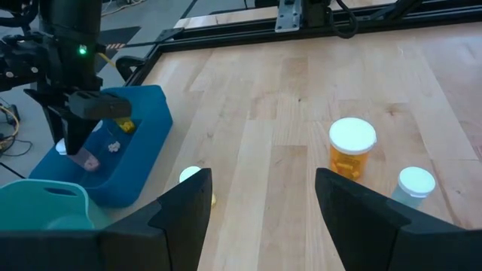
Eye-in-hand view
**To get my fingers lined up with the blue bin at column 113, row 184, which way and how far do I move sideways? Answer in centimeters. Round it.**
16 to the left

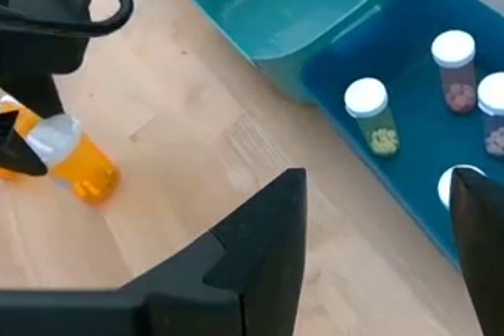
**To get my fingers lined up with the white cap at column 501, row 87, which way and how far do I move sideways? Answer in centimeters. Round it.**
9 to the right

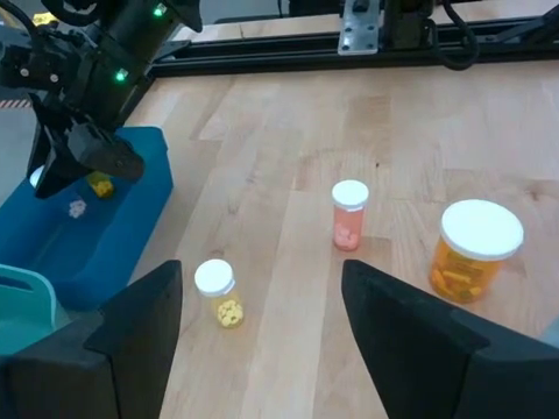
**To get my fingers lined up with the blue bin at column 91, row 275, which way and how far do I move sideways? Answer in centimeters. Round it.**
12 to the left

